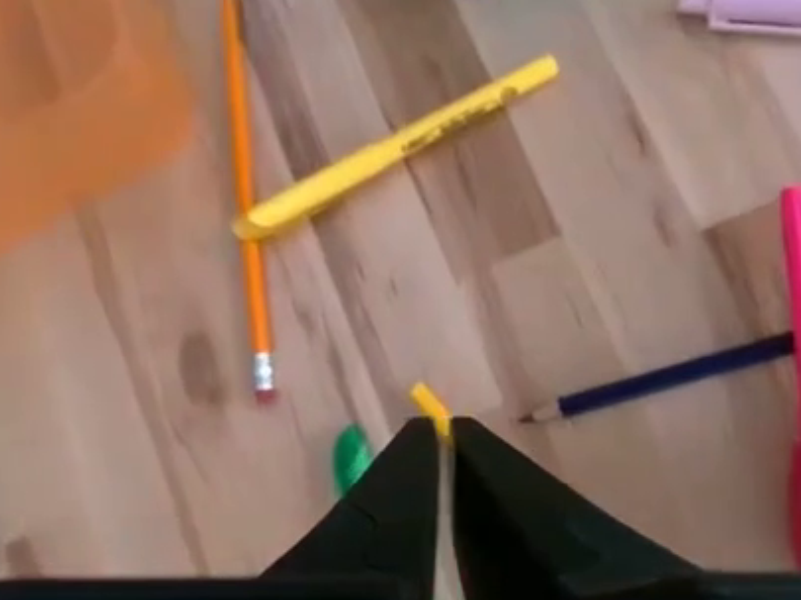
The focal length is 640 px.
distance camera to the green pen seen at column 355, row 450 = 23.9 cm.
the yellow pencil seen at column 279, row 212 offset from fingertips = Left: 5.2 cm / up: 1.2 cm / forward: 15.5 cm.
offset from gripper axis to the green pen seen at column 355, row 450 = Left: 2.2 cm / down: 6.9 cm.
forward gap from the gripper tips along the tool axis to the orange pencil seen at column 230, row 8 = 21.2 cm.
